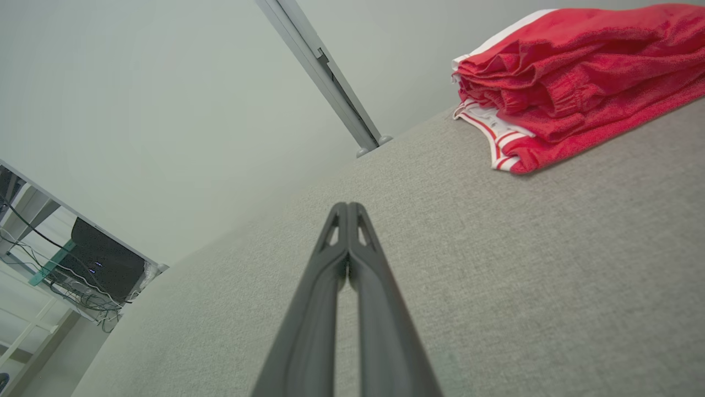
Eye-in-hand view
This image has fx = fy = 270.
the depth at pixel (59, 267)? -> The estimated depth of pixel (59, 267) from the camera is 1451 millimetres.
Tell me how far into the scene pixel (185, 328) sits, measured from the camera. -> The image puts pixel (185, 328) at a depth of 348 millimetres.
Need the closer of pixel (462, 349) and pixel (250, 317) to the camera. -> For pixel (462, 349) versus pixel (250, 317), closer to the camera is pixel (462, 349).
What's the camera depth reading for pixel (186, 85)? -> Pixel (186, 85) lies at roughly 644 millimetres from the camera.
